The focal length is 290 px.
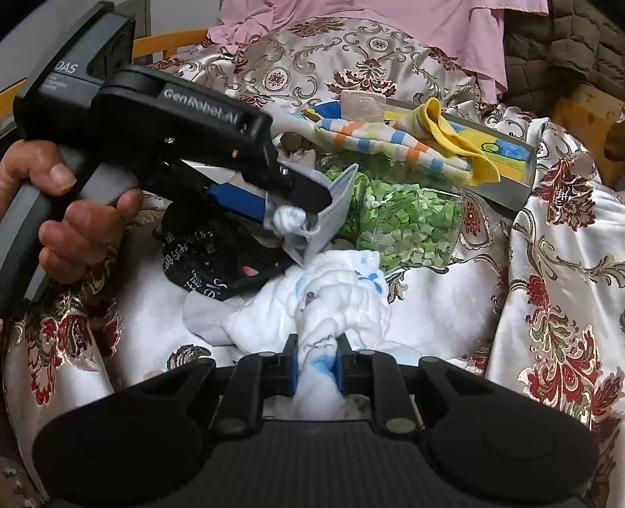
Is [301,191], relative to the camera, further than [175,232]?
No

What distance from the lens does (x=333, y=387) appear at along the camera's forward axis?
0.337 ft

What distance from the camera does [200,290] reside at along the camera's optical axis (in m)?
0.189

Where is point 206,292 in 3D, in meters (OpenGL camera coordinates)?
(-0.076, -0.015, -0.188)

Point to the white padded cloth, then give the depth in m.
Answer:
(344, 297), 0.147 m

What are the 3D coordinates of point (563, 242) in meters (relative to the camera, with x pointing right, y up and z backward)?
(0.284, 0.033, -0.242)

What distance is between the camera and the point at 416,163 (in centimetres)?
21.8

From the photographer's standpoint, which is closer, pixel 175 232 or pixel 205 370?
pixel 205 370

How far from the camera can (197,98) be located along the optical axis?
9.1 cm

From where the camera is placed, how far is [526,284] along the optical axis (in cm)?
17.1

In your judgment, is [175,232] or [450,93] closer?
[175,232]

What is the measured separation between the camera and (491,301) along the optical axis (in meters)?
0.203

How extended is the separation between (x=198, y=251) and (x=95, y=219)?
0.090 meters

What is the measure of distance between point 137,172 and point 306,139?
0.562 feet

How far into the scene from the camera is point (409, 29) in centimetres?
73.2

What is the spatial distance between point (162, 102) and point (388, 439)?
0.420ft

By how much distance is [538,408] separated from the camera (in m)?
0.050

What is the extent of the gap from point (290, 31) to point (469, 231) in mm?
775
